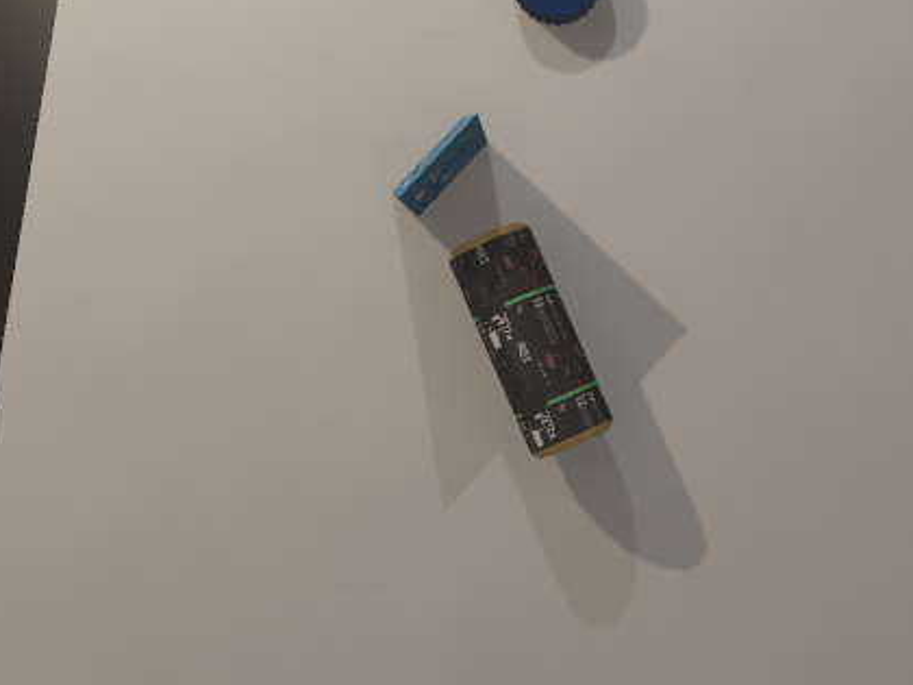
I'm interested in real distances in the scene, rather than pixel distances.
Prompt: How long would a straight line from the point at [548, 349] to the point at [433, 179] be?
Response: ~12.0 cm

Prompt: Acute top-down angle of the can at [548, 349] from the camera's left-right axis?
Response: ~67°

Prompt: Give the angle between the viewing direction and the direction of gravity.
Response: ~5°

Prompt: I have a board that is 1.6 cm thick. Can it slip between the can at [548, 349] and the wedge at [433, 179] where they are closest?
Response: yes

